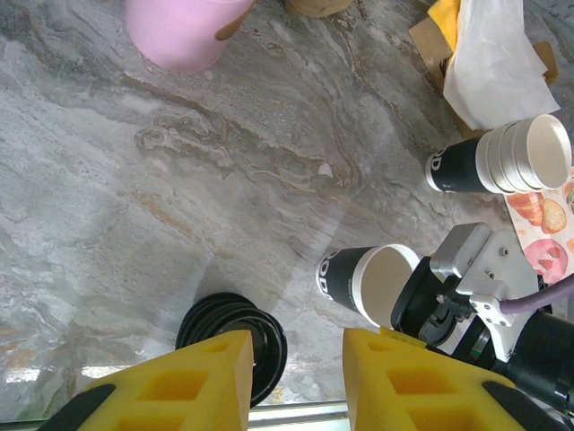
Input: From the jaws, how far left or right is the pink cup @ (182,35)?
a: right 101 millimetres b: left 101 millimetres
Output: b
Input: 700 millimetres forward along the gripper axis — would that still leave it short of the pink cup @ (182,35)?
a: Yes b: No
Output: b
